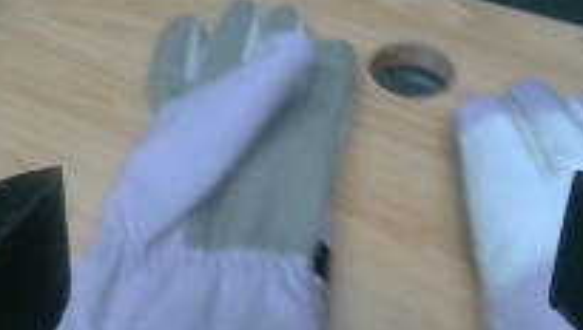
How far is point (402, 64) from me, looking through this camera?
Approx. 37.4 cm.

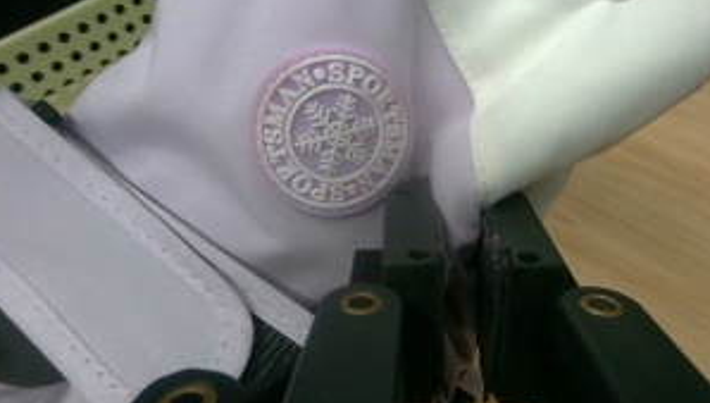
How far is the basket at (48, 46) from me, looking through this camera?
Approx. 38.3 cm.

